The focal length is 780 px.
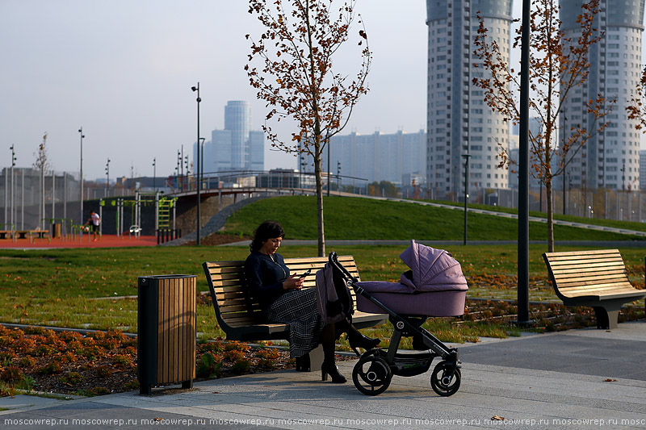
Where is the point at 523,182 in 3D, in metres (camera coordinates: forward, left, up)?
(11.11, -2.85, 0.46)

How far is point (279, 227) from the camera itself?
7438 mm

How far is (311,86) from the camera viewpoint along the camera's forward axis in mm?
15609

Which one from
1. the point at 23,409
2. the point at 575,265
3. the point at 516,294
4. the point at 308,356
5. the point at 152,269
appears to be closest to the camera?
the point at 23,409

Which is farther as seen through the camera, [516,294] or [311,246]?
[311,246]

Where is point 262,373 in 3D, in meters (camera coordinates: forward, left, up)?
(7.49, 0.58, -1.52)

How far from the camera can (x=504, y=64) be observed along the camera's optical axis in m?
17.8

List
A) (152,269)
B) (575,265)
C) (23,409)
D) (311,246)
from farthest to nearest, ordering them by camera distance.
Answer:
(311,246) > (152,269) > (575,265) > (23,409)

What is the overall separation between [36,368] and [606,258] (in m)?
8.61

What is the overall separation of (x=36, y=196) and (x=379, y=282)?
54.4 m

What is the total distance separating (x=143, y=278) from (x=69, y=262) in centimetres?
1900

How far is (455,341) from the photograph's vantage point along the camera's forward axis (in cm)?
944

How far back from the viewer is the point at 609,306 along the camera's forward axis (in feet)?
35.6

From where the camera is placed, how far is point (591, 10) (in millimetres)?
18672

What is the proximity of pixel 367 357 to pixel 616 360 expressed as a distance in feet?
10.6

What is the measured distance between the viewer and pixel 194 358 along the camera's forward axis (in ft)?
21.9

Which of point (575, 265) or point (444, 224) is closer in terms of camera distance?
point (575, 265)

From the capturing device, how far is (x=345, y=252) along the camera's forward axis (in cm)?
3081

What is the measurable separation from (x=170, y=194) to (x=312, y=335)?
5426 cm

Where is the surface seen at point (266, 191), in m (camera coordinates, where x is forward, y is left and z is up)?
(68.19, 4.96, 2.04)

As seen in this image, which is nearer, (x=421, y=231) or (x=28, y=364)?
(x=28, y=364)

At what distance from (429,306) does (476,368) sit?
159 centimetres

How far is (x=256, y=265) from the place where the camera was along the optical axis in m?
7.37
